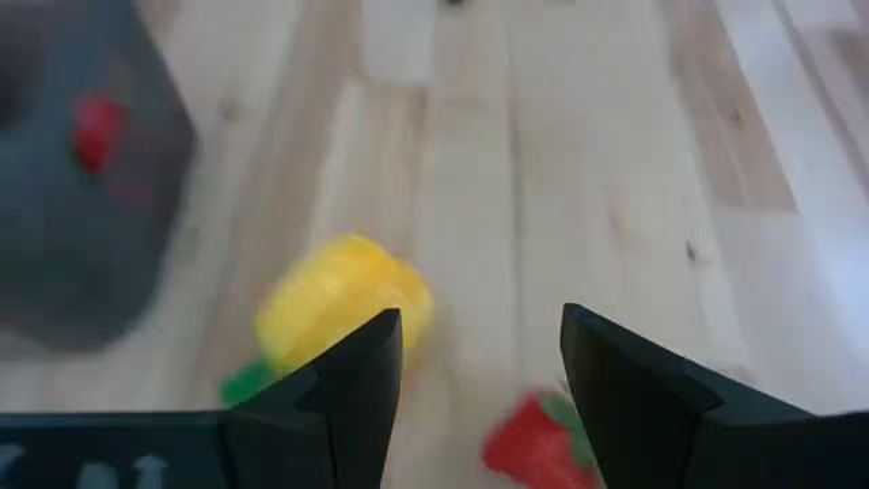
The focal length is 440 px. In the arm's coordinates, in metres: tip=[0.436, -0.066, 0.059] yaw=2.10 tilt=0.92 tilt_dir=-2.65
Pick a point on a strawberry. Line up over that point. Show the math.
Strawberry: pixel (537, 438)
Going straight down, the gripper lands at: (460, 389)
Gap right in the picture: about 0.019 m
Gap up in the picture: about -0.021 m
Picture right, in the arm's axes = (cos(yaw), sin(yaw)) = (cos(2.10), sin(2.10)) = (-0.505, 0.863)
Picture up, in the arm's axes = (-sin(yaw), cos(yaw)) = (-0.863, -0.505)
Move = gap right * picture right + gap up * picture up = 0.019 * (-0.505, 0.863) + (-0.021) * (-0.863, -0.505) = (0.009, 0.027) m
Target = tip + move = (0.436, -0.066) + (0.009, 0.027) = (0.445, -0.039) m
Length of the move = sqrt(0.009^2 + 0.027^2) = 0.028 m
Lined up already (within 0.02 m)? 0.028 >= 0.02, so no
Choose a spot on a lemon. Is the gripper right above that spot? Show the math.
Lemon: pixel (346, 302)
Going straight down, the gripper lands at: (460, 389)
Gap right in the picture: about -0.037 m
Gap up in the picture: about 0.015 m
Picture right, in the arm's axes = (cos(yaw), sin(yaw)) = (cos(2.10), sin(2.10)) = (-0.505, 0.863)
Picture up, in the arm's axes = (-sin(yaw), cos(yaw)) = (-0.863, -0.505)
Move = gap right * picture right + gap up * picture up = -0.037 * (-0.505, 0.863) + 0.015 * (-0.863, -0.505) = (0.006, -0.040) m
Target = tip + move = (0.436, -0.066) + (0.006, -0.040) = (0.442, -0.106) m
Length of the move = sqrt(0.006^2 + (-0.040)^2) = 0.040 m
Lined up (within 0.02 m)? 0.040 >= 0.02, so no
